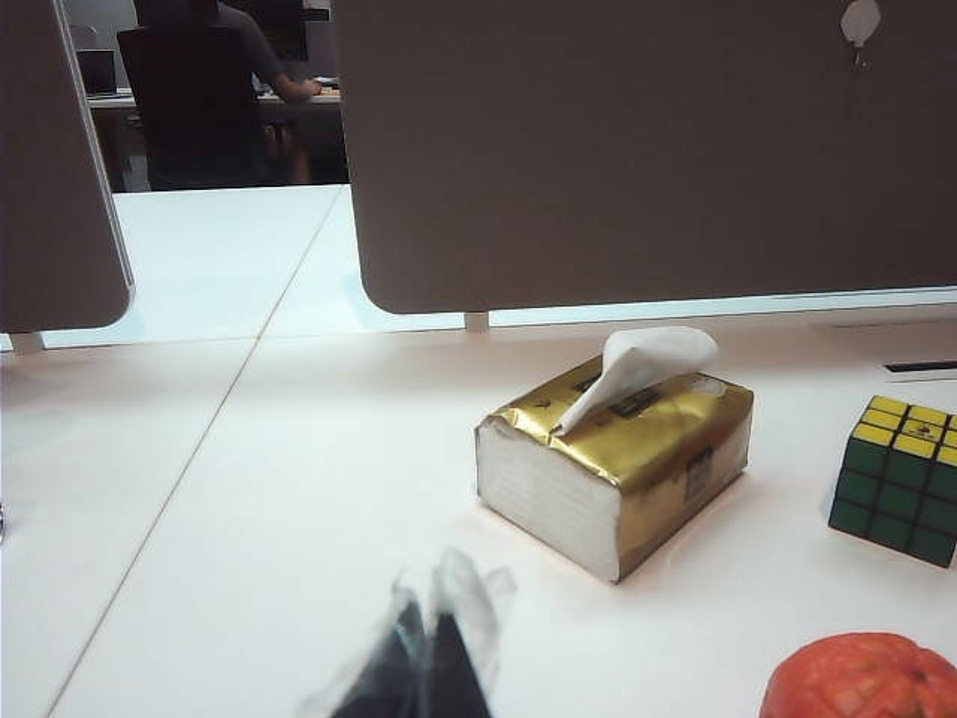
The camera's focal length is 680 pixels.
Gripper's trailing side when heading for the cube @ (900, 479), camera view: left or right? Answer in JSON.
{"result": "left"}
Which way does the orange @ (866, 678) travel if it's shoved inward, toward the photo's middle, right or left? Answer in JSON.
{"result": "left"}
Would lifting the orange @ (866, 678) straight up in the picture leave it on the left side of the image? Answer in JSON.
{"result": "no"}
